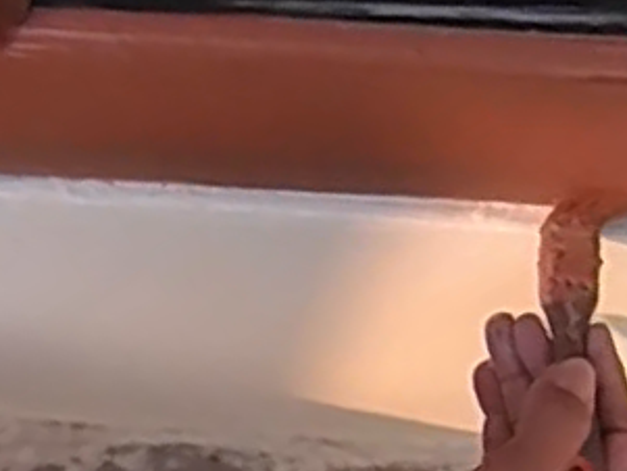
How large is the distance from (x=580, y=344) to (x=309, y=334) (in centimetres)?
20.9

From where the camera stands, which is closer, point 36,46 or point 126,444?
point 36,46

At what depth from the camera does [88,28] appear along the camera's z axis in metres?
0.439

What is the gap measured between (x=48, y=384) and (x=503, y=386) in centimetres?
34.2

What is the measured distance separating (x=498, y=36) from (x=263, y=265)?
7.41 inches

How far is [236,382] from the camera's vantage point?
698 millimetres

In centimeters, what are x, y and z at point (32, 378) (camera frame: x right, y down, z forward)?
(-17.2, 8.7, 72.4)

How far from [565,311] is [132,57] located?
19.5cm

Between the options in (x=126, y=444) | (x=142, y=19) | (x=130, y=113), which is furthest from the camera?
(x=126, y=444)

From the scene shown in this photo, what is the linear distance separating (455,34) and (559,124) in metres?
0.065

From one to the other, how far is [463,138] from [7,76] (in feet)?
0.597

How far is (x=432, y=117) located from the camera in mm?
475

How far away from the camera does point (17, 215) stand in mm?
536

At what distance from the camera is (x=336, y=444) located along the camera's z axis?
770mm

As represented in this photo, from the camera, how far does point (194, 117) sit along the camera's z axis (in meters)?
0.487

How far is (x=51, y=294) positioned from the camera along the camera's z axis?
611 millimetres

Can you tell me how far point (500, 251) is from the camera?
537mm

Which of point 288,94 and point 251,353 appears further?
point 251,353

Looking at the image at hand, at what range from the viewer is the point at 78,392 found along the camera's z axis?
0.736 m

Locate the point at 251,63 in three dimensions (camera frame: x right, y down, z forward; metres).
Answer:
(-0.023, -0.064, 0.447)

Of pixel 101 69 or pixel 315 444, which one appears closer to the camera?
pixel 101 69

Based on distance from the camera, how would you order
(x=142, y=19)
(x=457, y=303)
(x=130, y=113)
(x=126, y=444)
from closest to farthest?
(x=142, y=19) < (x=130, y=113) < (x=457, y=303) < (x=126, y=444)

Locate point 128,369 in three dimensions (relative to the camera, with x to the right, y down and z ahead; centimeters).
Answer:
(-10.9, 7.9, 69.8)
